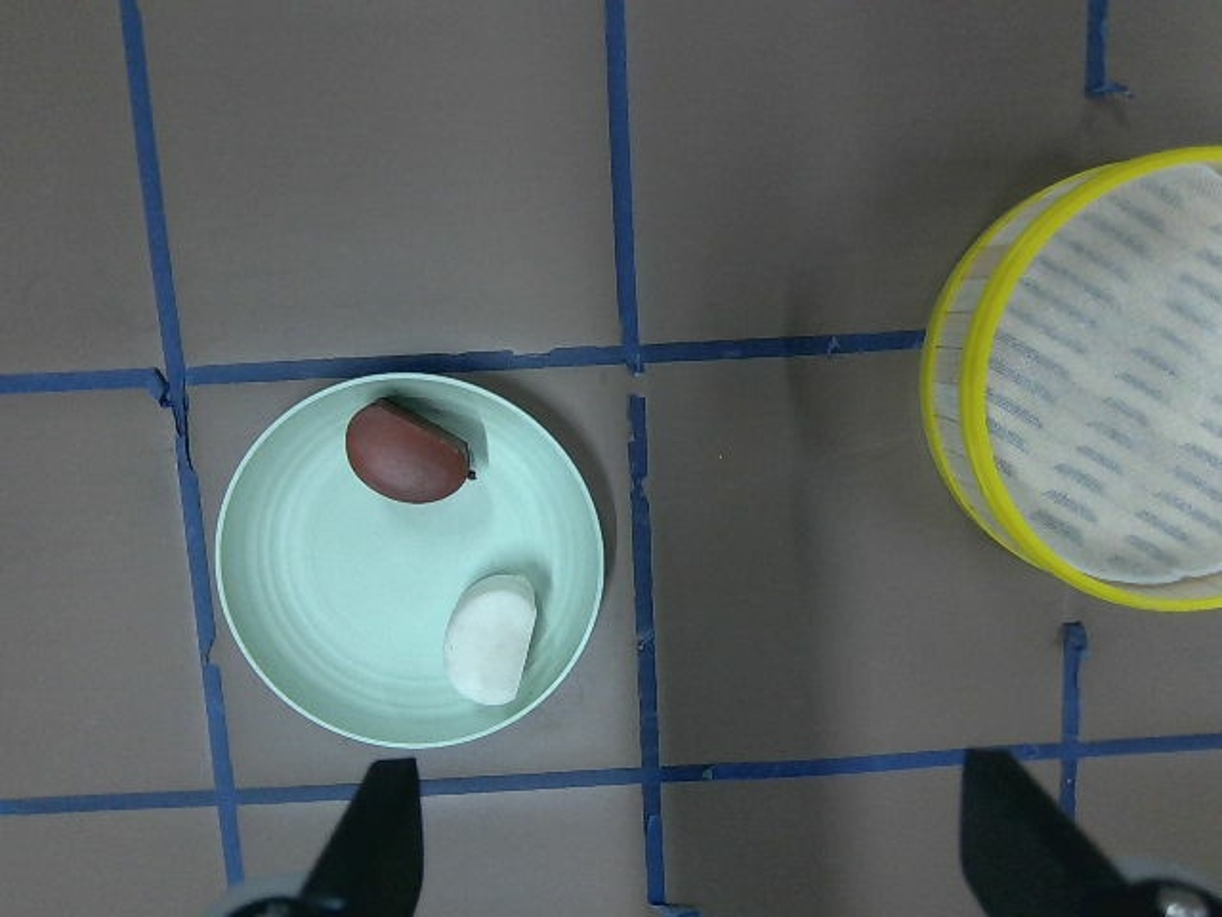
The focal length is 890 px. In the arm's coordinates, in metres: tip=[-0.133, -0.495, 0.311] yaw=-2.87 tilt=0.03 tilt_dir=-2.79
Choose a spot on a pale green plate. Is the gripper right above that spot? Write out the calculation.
Pale green plate: pixel (340, 581)
Spot straight below the gripper: (627, 501)
Offset right in the image: about -0.158 m
Offset up in the image: about -0.041 m
Image right, in the arm's axes = (cos(yaw), sin(yaw)) = (cos(-2.87), sin(-2.87)) = (-0.963, -0.268)
Image up, in the arm's axes = (-sin(yaw), cos(yaw)) = (0.268, -0.963)
Move = offset right * image right + offset up * image up = -0.158 * (-0.963, -0.268) + (-0.041) * (0.268, -0.963) = (0.141, 0.082) m
Goal = tip + move = (-0.133, -0.495) + (0.141, 0.082) = (0.008, -0.413) m
Distance to move = sqrt(0.141^2 + 0.082^2) = 0.163 m
Lined up (within 0.02 m)? 0.163 >= 0.02, so no
